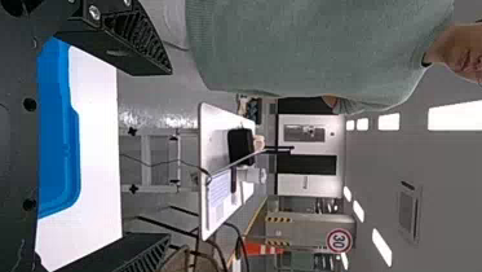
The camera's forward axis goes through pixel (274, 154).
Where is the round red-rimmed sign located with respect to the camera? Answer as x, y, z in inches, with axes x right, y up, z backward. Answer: (44.7, -56.5, -192.3)
